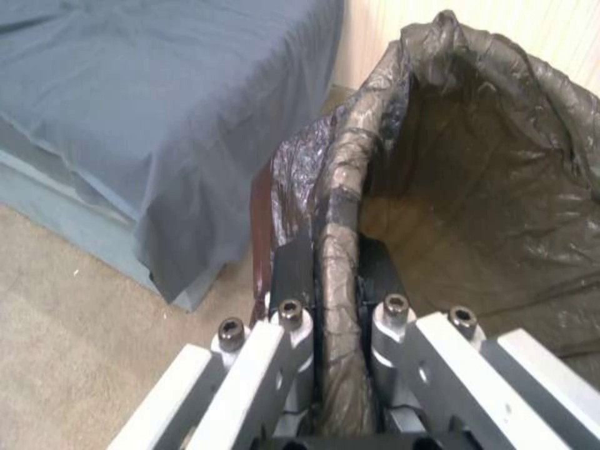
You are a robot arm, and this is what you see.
How far do you reckon point (309, 275) is from point (410, 98), in mm? No need to be exact. Format: JSON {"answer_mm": 101}
Could you work out the distance between point (520, 172) and point (51, 415), in mm? No need to be exact. Format: JSON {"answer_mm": 632}
Depth to point (51, 415), please. [mm] No need to be exact. Format: JSON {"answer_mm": 466}
From the camera's point of view, how much farther is point (537, 292) than point (410, 98), in mm? No need to be exact. Format: JSON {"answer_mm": 27}
How far is point (520, 172) from where the picture was taken, in mm? No need to be exact. Format: JSON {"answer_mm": 187}
